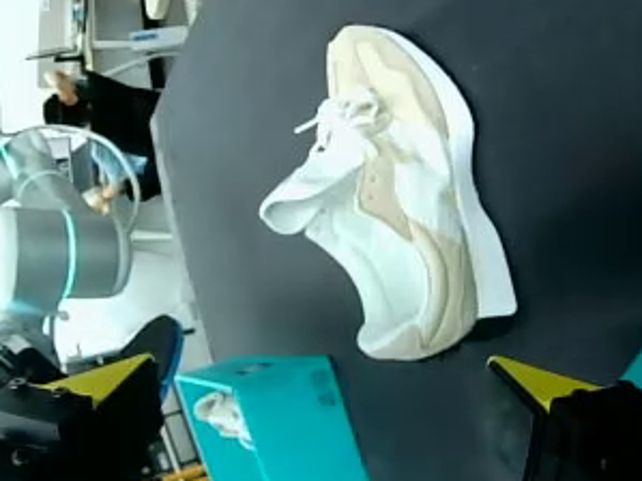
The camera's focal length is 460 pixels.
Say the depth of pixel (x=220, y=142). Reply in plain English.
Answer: Looking through the camera, pixel (x=220, y=142) is about 78.6 centimeters away.
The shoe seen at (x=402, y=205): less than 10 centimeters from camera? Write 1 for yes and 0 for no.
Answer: 0
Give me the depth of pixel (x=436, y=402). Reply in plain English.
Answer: The estimated depth of pixel (x=436, y=402) from the camera is 43.7 centimeters.
